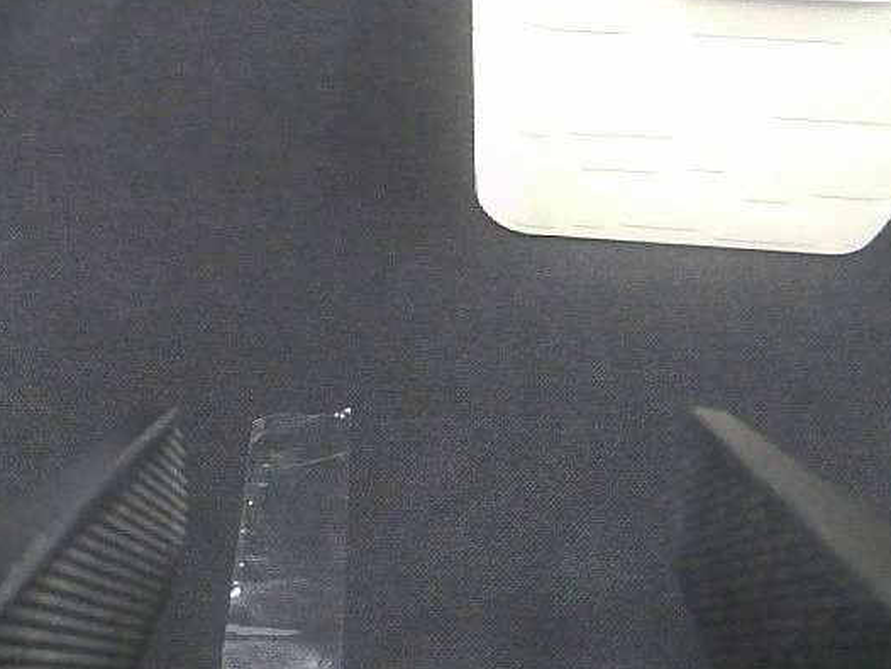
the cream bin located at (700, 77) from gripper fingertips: 0.258 metres
